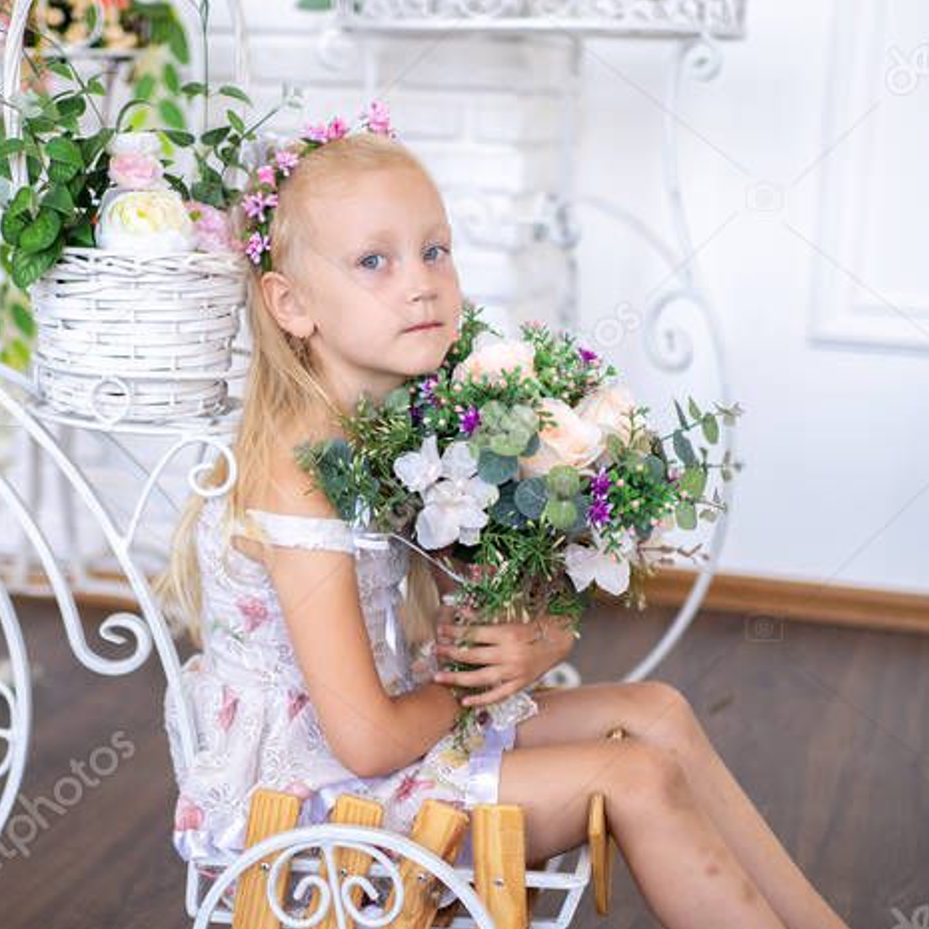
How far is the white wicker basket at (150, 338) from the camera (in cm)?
174.6
